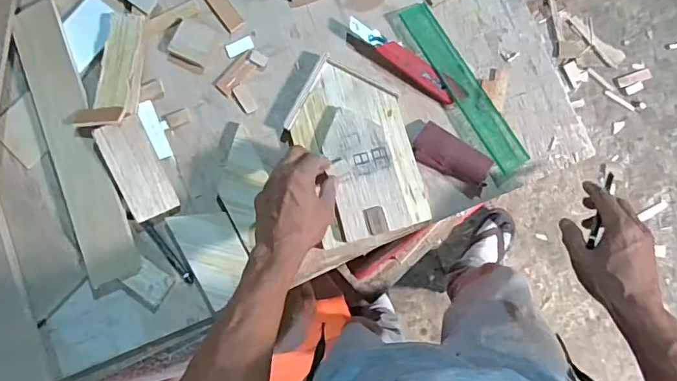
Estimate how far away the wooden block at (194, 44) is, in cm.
63.7
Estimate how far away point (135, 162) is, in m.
0.592
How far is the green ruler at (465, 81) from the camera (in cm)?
63.9
